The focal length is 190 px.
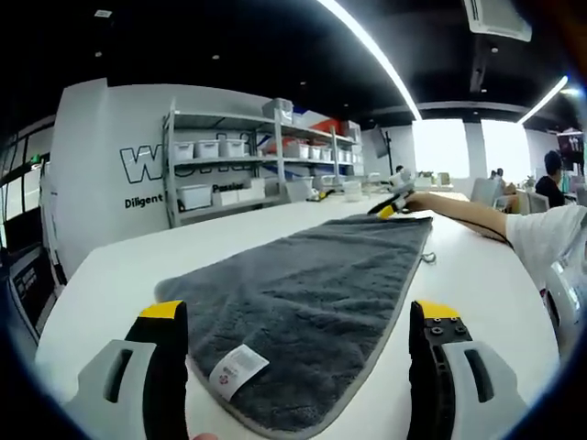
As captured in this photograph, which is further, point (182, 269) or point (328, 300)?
point (182, 269)

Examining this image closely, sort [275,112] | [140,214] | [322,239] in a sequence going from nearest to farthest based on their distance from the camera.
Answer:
[322,239] → [140,214] → [275,112]

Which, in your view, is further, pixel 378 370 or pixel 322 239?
pixel 322 239

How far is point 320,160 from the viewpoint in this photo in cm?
340.1

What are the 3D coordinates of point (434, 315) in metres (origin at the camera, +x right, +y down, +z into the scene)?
(0.071, 0.050, 0.072)

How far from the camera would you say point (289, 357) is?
0.409 ft

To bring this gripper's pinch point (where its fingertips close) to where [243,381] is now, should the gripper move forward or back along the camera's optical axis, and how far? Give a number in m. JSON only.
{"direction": "back", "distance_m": 0.031}

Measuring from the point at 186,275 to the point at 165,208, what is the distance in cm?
235.5

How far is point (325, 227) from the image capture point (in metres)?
0.545

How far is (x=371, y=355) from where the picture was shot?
12.5 centimetres

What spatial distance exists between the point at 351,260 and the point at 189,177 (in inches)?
102.44

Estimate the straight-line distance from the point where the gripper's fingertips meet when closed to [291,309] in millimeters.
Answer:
81

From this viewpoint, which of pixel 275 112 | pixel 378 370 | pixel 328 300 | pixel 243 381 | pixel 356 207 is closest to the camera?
pixel 243 381

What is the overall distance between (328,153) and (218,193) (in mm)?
2410

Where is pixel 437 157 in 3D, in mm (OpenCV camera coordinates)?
(4082, -1812, 4372)

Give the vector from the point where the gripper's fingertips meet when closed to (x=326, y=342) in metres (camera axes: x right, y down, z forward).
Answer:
(0.028, 0.054, 0.016)

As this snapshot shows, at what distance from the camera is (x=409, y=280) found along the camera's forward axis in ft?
0.785

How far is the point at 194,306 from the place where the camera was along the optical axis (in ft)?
0.650

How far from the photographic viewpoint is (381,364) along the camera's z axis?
0.404 feet

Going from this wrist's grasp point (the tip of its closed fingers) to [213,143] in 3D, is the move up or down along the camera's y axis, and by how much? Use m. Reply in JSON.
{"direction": "up", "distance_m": 0.956}

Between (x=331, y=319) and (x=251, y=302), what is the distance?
97mm

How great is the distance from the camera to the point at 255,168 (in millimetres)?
3103

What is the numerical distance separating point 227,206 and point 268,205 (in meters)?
1.034

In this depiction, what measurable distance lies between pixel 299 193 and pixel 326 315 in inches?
101.39

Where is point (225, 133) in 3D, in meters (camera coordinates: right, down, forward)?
(-1.107, -1.327, 2.649)

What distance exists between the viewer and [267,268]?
0.316 meters

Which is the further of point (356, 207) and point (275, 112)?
point (275, 112)
